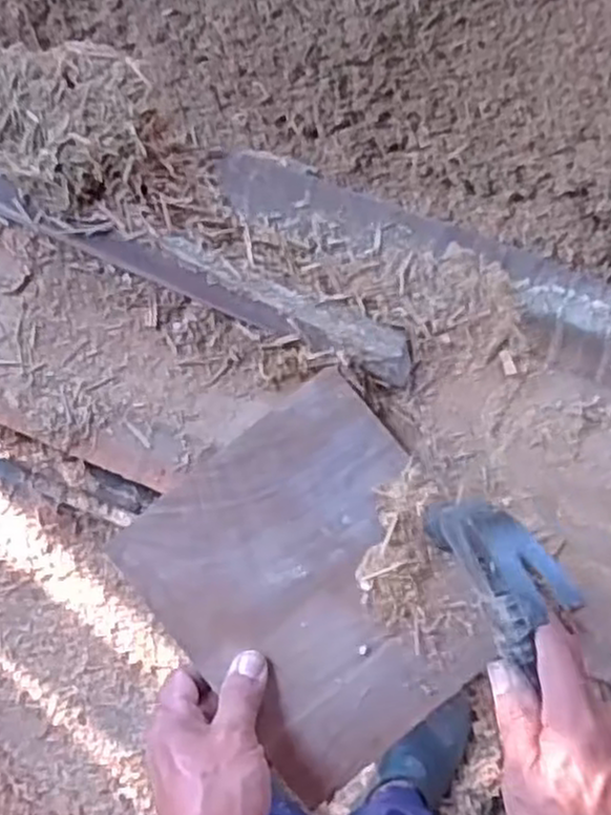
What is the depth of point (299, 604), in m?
0.482
